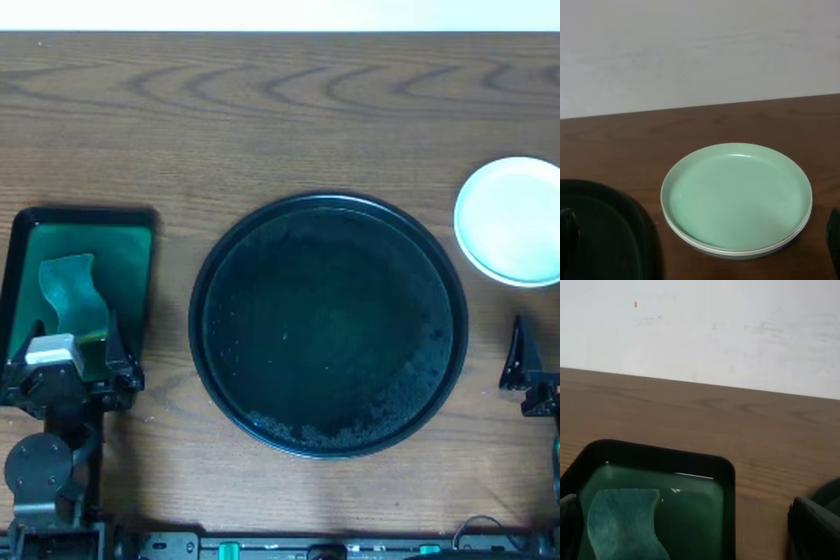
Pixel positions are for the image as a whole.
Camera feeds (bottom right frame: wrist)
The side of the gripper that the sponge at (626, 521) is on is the left.
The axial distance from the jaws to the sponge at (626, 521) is 10.3 cm.
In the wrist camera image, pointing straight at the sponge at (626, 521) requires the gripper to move down.
